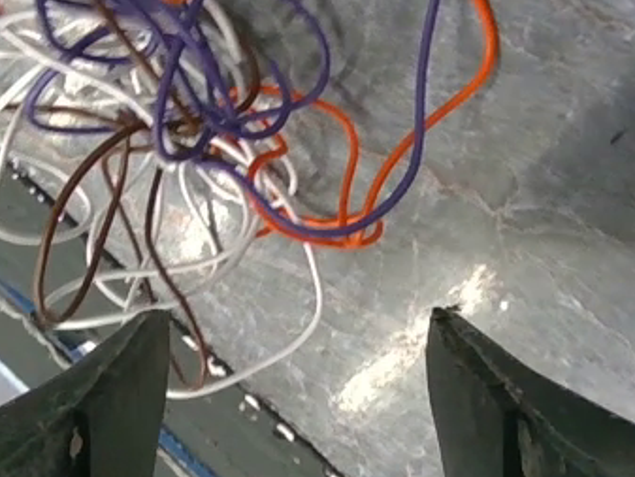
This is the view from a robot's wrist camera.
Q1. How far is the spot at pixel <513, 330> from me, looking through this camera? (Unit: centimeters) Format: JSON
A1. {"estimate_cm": 17.5}

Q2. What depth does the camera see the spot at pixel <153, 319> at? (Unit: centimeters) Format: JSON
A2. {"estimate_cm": 14.1}

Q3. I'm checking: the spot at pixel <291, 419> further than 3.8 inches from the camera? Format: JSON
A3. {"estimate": true}

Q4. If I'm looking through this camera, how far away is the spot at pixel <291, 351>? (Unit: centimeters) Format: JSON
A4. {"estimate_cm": 22.2}

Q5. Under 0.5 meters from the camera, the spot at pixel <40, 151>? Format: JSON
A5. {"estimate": true}

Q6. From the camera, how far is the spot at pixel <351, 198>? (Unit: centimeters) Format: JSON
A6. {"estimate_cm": 18.0}

